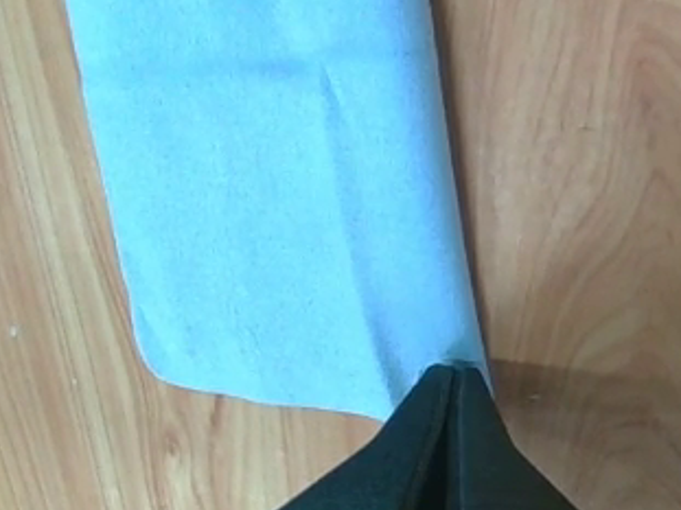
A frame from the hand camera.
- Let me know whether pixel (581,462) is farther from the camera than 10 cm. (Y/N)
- Y
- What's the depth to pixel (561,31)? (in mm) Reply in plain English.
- The range from the camera to pixel (561,31) is 124 mm.
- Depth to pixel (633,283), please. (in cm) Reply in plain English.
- Seen from the camera, pixel (633,283) lies at a depth of 13.0 cm.
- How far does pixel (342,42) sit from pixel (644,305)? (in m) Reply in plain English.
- A string stretched from pixel (644,305) to pixel (342,42) would measure 0.058 m.
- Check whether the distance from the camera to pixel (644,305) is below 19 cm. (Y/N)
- Y
